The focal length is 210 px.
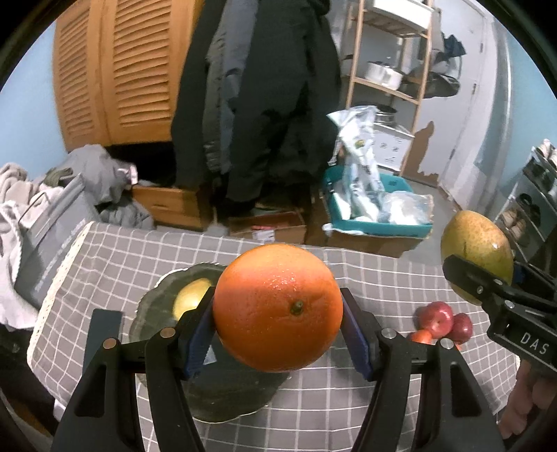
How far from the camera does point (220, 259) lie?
1.242 ft

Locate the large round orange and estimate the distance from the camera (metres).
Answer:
(277, 306), 0.079 metres

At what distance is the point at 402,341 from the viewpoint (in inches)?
2.48

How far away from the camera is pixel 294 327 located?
0.08 meters

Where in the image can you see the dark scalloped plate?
[153,306]

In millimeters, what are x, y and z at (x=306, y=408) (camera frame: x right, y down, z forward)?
(39, 236, 216)

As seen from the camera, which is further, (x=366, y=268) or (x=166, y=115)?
(x=166, y=115)

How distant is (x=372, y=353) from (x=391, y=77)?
871 mm

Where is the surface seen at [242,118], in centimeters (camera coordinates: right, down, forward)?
(-8.3, -27.4, 44.6)

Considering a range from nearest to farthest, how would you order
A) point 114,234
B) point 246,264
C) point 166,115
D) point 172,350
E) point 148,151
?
point 172,350 < point 246,264 < point 114,234 < point 166,115 < point 148,151

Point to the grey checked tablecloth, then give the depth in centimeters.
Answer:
(313, 410), 21.0 centimeters

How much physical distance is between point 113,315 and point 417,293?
0.59 meters

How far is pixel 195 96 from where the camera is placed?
17.47 inches

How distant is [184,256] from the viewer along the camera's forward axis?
37.7cm

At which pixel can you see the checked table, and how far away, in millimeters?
(331, 400), 214 millimeters

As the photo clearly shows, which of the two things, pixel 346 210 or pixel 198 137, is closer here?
pixel 198 137

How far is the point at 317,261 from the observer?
9.7 centimetres

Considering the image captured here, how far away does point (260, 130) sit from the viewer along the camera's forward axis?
18.18 inches

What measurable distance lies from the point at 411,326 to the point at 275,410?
28.7 centimetres

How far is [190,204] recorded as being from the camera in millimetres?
786

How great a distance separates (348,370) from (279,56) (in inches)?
25.07
